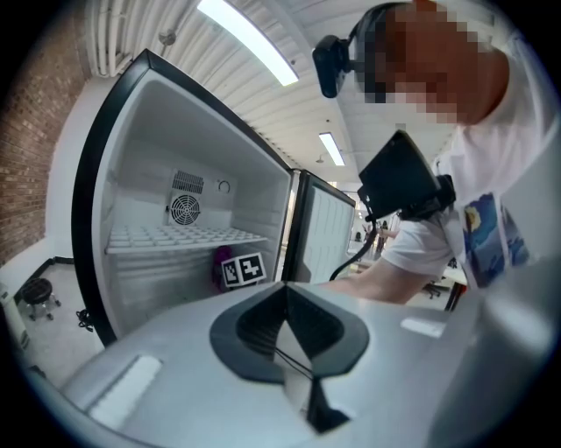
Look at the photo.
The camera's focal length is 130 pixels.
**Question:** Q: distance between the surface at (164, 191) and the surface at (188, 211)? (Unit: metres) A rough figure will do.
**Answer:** 0.08 m

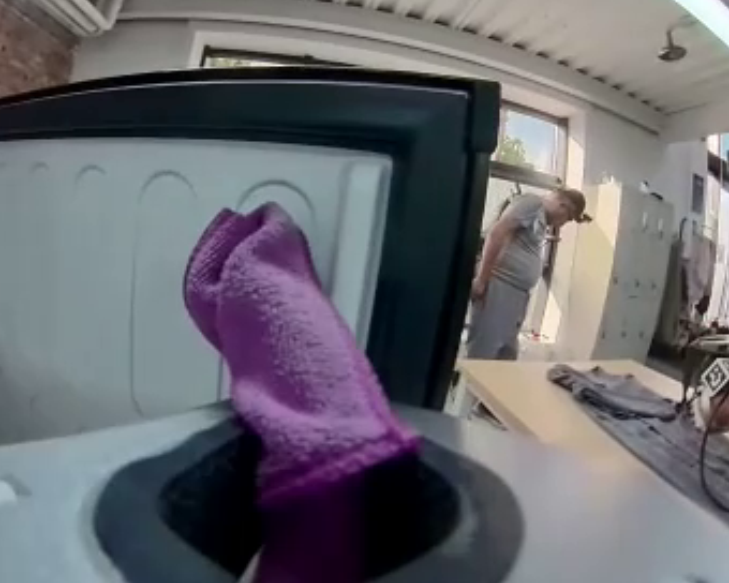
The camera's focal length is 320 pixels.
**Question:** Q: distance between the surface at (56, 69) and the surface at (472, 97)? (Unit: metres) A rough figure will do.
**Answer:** 2.97 m

